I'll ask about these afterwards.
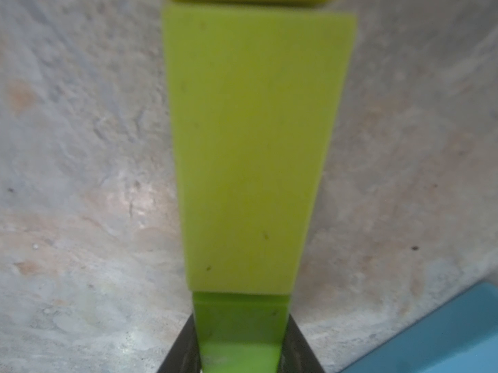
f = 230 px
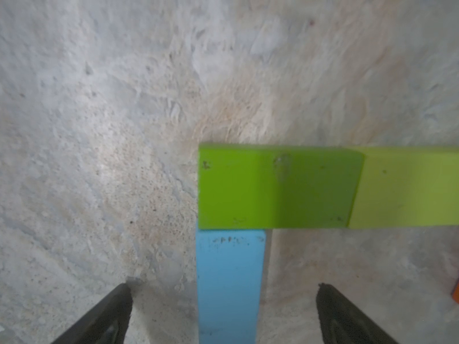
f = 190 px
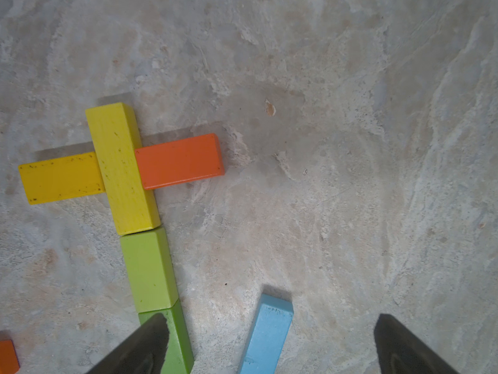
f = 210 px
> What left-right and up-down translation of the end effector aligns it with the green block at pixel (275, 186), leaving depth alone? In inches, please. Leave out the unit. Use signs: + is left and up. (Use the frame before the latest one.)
-0.8, 2.1
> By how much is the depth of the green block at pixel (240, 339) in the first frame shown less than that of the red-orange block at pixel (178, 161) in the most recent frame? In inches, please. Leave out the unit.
3.4
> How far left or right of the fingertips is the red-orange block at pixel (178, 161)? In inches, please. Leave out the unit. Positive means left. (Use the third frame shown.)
2.8
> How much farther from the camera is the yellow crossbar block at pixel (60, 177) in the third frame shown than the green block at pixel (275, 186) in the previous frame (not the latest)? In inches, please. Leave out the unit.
3.4
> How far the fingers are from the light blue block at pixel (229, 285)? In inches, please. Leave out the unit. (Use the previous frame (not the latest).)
0.4
